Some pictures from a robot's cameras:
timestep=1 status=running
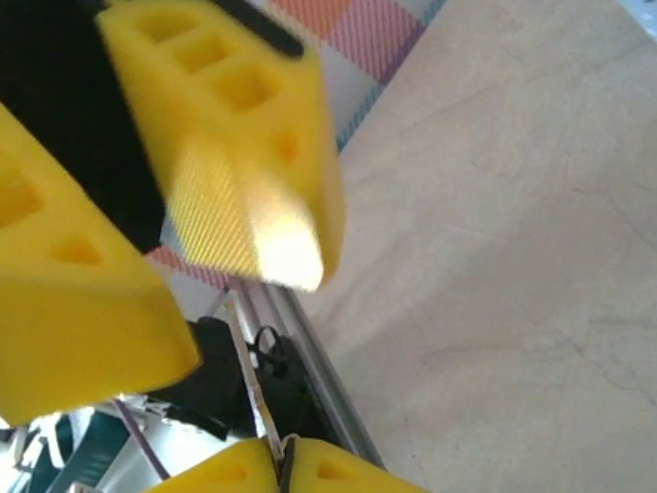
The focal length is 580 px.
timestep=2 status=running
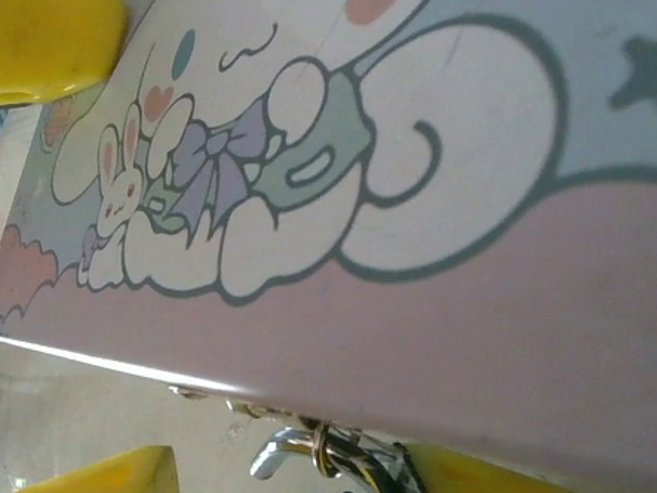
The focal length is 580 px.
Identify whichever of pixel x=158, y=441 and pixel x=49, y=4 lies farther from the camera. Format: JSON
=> {"value": "pixel x=158, y=441"}
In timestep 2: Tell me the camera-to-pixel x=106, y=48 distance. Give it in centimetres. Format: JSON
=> {"value_cm": 10.8}
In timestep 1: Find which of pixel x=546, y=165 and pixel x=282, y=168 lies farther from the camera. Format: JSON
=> {"value": "pixel x=546, y=165"}
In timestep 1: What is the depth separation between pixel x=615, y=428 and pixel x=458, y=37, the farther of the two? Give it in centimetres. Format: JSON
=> {"value_cm": 30.8}
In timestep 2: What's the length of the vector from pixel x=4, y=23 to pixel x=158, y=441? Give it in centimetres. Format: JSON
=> {"value_cm": 13.8}
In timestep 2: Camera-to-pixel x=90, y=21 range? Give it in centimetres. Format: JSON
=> {"value_cm": 10.6}
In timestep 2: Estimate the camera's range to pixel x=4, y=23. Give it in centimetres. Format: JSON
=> {"value_cm": 10.5}
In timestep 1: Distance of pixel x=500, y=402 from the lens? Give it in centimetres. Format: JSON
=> {"value_cm": 37.0}
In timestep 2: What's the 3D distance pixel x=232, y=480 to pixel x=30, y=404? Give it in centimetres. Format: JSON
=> {"value_cm": 17.5}
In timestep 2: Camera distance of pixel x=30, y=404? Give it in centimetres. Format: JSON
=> {"value_cm": 28.1}
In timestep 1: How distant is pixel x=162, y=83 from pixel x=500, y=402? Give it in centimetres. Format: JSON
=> {"value_cm": 32.9}
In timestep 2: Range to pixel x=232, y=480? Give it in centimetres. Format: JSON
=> {"value_cm": 16.0}
